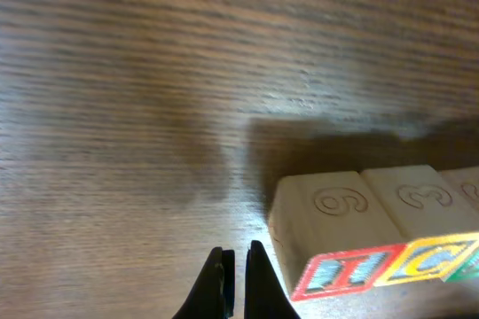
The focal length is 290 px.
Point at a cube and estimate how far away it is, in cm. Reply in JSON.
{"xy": [444, 229], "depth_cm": 8.4}
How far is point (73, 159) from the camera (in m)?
0.079
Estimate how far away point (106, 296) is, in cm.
13.2
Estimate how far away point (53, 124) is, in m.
0.072
